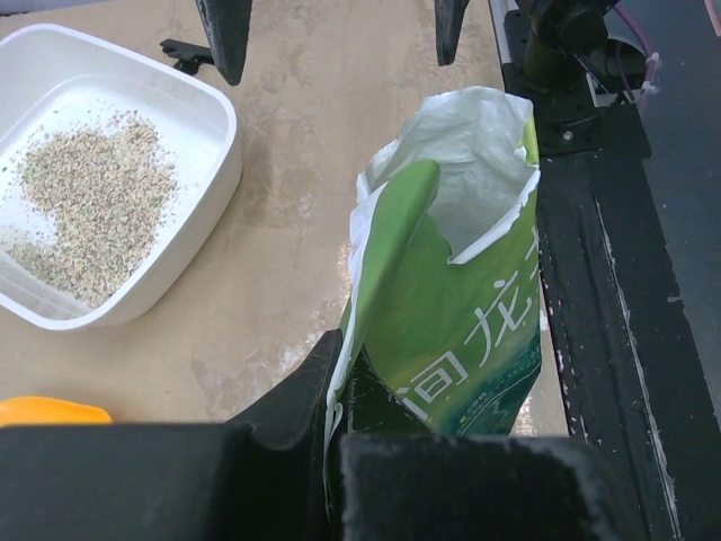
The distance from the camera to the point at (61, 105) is 22.1 inches.
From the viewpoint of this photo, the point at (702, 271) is 15.1 inches away.
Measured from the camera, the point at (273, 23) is 22.4 inches away.
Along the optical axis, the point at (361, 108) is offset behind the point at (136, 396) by 3.3 inches.
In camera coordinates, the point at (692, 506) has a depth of 12.8 inches.
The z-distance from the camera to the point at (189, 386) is 16.4 inches.
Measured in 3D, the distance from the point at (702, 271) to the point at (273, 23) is 22.1 inches.
